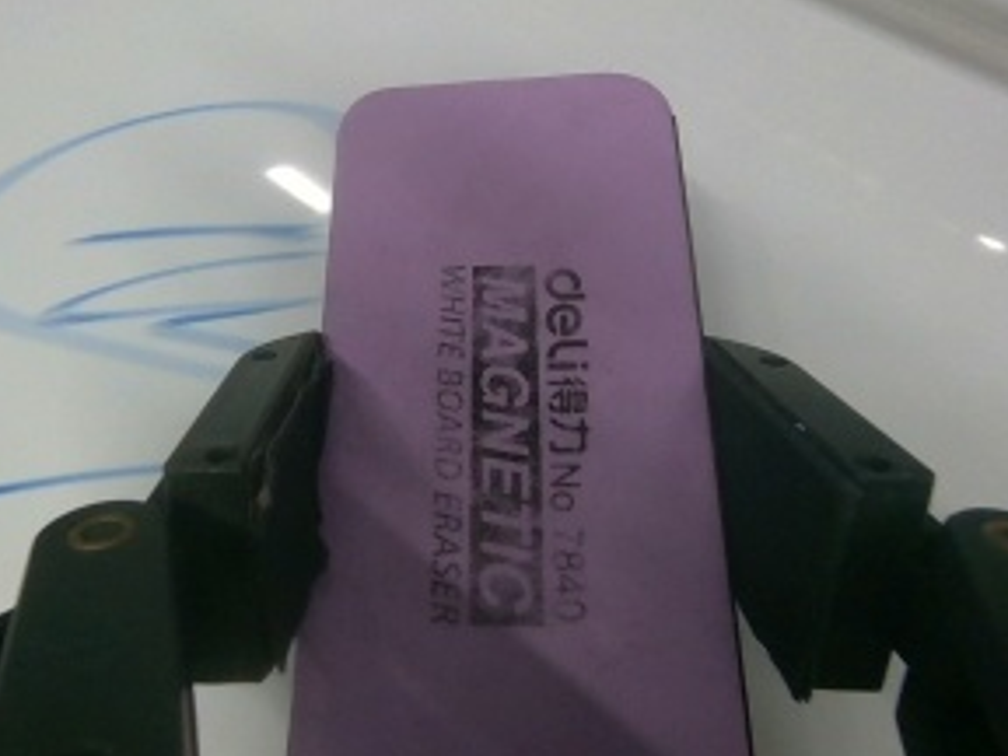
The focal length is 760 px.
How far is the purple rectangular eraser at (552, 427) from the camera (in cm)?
8.2
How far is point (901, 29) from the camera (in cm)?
15.2
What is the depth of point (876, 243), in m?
0.135
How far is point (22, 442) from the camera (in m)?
0.129
